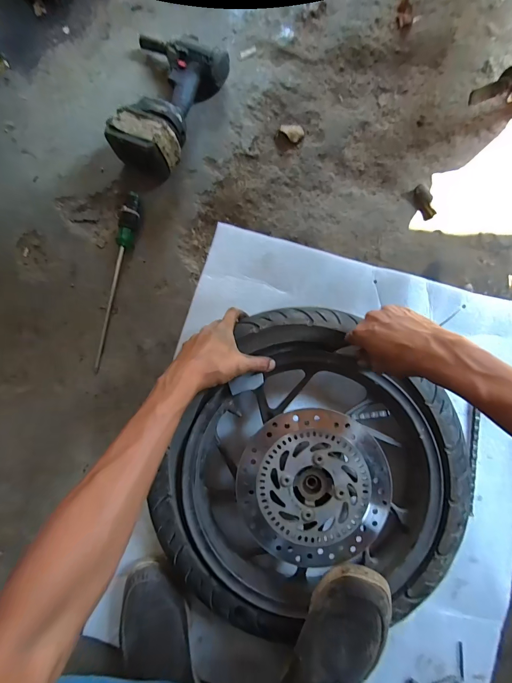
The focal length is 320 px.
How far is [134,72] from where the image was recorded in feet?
2.234

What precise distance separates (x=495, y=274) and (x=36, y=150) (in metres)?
0.944

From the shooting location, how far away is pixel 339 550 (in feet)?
1.478

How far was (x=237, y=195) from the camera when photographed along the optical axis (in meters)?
0.644

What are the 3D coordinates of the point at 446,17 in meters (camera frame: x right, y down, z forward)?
(0.398, -0.679, 0.676)

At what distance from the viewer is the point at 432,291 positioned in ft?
1.925

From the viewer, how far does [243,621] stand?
471mm

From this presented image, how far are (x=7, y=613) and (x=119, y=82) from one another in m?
0.872

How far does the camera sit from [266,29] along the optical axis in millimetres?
676

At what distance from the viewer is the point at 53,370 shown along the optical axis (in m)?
0.605

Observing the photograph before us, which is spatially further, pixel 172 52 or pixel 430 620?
pixel 172 52

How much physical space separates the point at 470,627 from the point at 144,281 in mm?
792

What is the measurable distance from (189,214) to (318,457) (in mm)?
492

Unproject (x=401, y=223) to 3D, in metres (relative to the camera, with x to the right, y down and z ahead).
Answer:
(0.279, -0.225, 0.618)

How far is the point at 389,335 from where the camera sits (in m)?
0.379

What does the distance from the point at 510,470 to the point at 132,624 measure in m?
0.650

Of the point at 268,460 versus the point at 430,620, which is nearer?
the point at 268,460

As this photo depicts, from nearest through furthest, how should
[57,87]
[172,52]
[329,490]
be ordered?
[329,490]
[172,52]
[57,87]

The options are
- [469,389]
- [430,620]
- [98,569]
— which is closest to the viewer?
[98,569]

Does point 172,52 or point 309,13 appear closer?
point 172,52

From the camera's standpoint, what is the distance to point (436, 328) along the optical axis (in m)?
0.361

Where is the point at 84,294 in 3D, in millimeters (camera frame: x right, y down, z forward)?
(-327, -89, 613)

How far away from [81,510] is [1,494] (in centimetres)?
43.7
